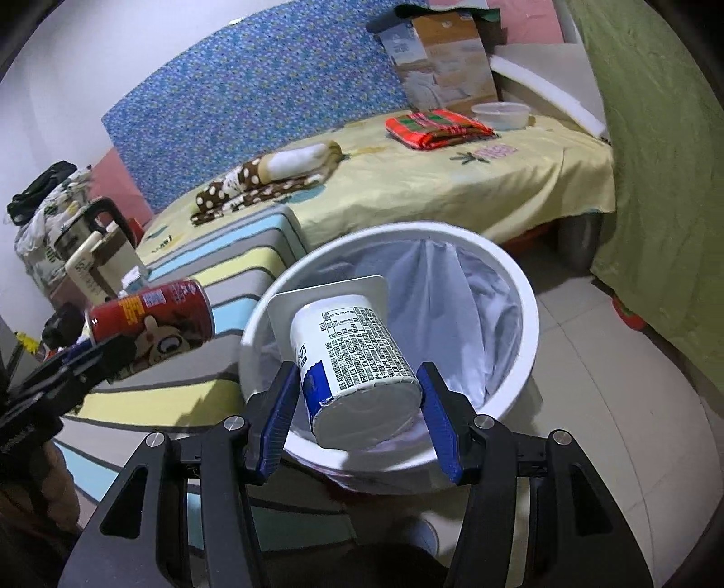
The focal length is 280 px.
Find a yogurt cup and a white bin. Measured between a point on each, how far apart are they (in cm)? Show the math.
Yogurt cup: pixel (360, 388), depth: about 9.1 cm
White bin: pixel (408, 468), depth: about 12.4 cm
Gap across the image: about 6.3 cm
Depth gap = 12.4 - 9.1 = 3.3 cm
Total distance = sqrt(gap across the image^2 + depth gap^2) = sqrt(6.3^2 + 3.3^2) = 7.1 cm
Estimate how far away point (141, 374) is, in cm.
25.6
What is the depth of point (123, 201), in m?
1.245
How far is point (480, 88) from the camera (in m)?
0.823
